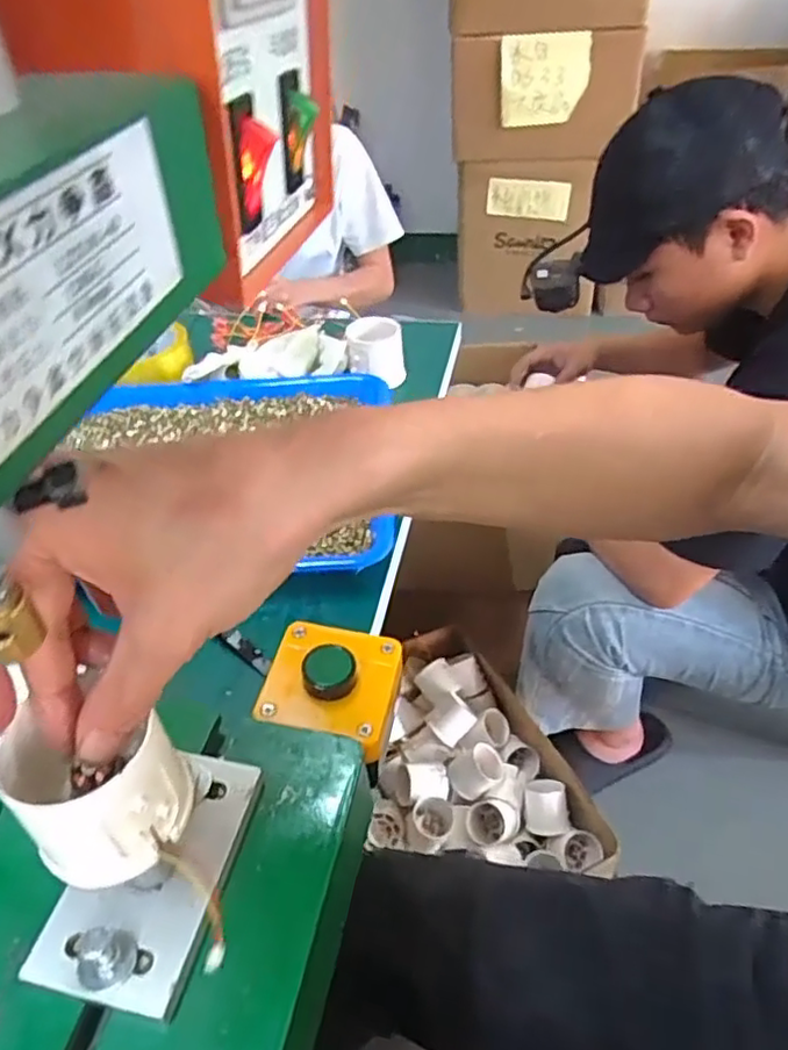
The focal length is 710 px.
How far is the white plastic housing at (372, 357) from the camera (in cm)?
68.8
